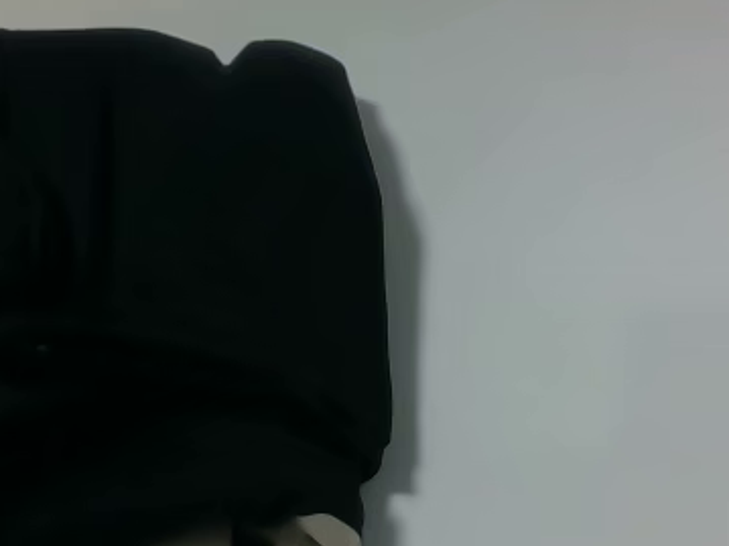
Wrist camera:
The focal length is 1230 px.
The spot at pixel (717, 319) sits 19.5 inches from the camera.
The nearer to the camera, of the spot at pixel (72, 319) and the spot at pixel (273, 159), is the spot at pixel (72, 319).
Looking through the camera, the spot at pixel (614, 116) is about 22.8 inches away.
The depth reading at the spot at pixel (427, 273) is 20.0 inches.
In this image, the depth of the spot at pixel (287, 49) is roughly 21.8 inches.
